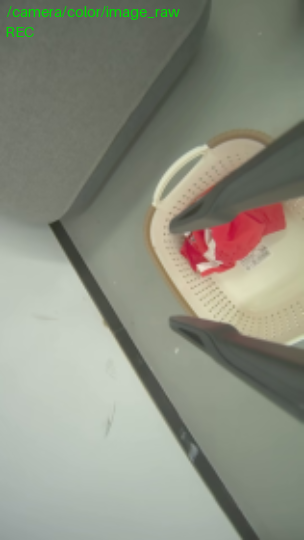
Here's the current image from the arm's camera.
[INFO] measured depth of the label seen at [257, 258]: 393 mm.
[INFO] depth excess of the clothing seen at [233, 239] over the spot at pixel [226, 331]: 241 mm.
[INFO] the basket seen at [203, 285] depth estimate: 390 mm.
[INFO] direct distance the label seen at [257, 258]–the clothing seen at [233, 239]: 103 mm.
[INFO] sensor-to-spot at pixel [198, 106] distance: 428 mm.
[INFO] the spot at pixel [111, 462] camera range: 362 mm.
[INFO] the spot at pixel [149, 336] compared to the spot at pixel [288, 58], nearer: The spot at pixel [288, 58].
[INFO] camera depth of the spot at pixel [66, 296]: 511 mm.
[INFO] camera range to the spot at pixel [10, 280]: 435 mm.
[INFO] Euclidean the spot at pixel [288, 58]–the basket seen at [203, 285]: 425 mm.
